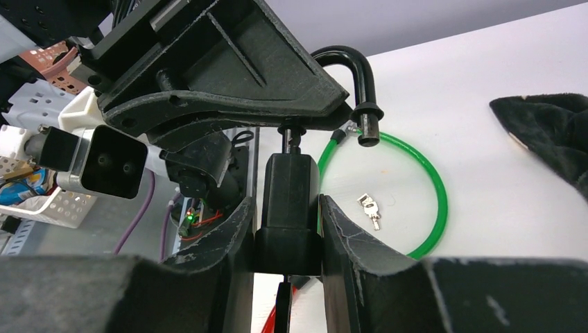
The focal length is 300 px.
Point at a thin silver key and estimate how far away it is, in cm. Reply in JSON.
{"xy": [366, 201], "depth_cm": 42.3}
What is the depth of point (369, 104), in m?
0.121
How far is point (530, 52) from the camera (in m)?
0.497
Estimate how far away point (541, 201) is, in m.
0.362
